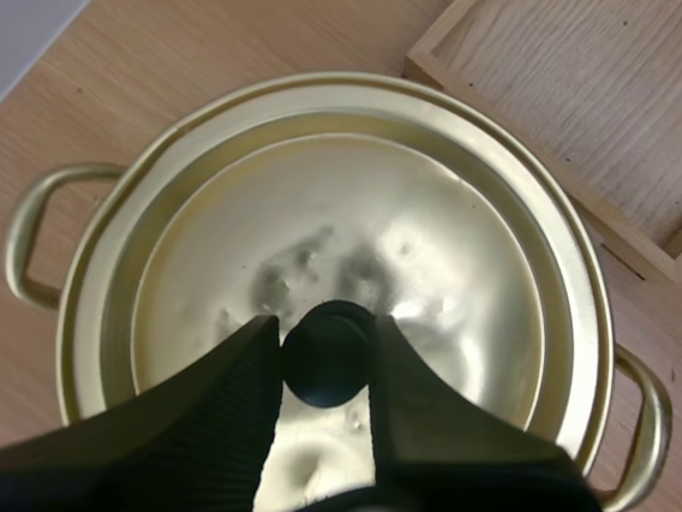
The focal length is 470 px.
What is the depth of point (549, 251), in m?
0.15
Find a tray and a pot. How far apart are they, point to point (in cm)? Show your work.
Tray: at (602, 46), depth ≈ 22.7 cm
Pot: at (306, 190), depth ≈ 15.0 cm
Offset in the image plane ≈ 15.3 cm
Depth offset = 22.7 - 15.0 = 7.7 cm
Straight-line distance = sqrt(offset in the image plane^2 + depth offset^2) = sqrt(15.3^2 + 7.7^2) = 17.1 cm
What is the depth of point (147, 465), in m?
0.06
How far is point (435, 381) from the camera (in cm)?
8.4
